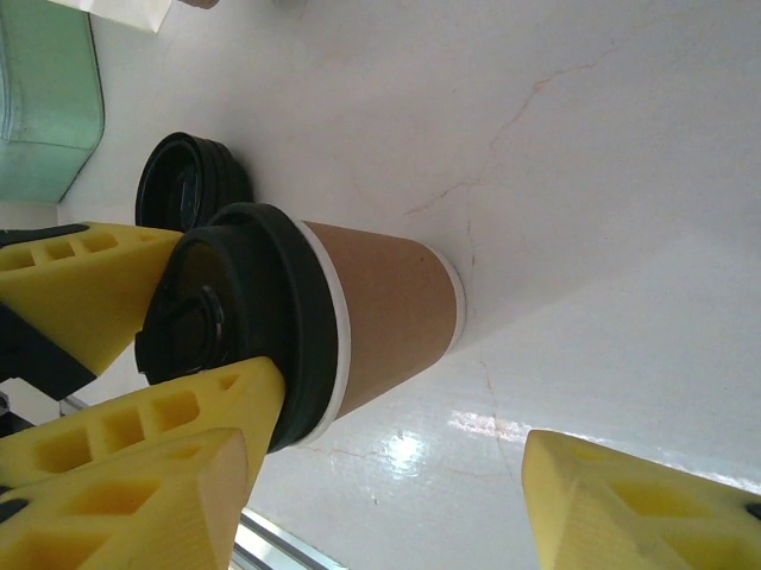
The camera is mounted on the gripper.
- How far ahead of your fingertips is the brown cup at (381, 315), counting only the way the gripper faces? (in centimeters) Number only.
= 6.8
